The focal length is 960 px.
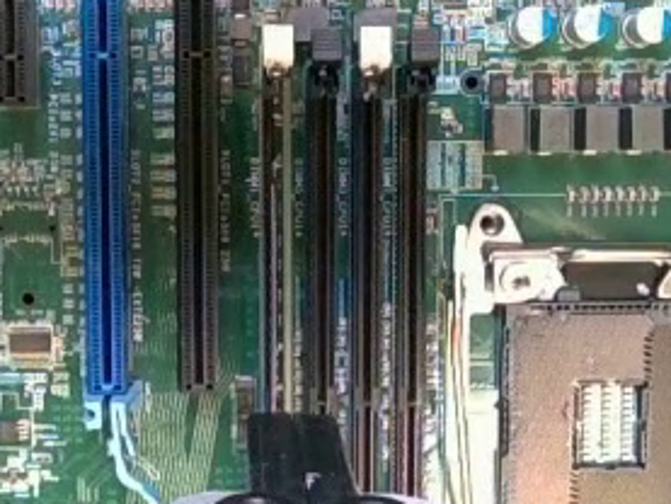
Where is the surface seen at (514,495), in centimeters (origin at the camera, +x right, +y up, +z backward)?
(4.1, -5.7, -23.2)

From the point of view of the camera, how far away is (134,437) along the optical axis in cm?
22.0

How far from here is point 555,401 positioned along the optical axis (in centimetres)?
23.1

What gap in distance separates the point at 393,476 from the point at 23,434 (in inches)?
3.44

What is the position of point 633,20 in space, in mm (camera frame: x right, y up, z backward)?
(66, 52, -219)

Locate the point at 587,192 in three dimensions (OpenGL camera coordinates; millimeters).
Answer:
(57, 14, -228)

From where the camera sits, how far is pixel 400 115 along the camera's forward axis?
21.6 cm

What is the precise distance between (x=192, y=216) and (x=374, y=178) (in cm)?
4.2

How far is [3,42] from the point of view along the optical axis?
0.660 feet

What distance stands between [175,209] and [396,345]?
6.0cm

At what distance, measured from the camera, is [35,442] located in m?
0.220

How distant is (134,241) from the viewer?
0.217 metres

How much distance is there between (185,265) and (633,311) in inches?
4.09

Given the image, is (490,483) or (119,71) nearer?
(119,71)

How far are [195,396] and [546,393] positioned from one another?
82mm

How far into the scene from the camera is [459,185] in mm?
224

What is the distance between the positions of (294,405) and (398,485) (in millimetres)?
31

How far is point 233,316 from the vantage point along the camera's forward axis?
0.221 metres

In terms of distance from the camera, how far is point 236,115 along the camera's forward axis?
0.217m
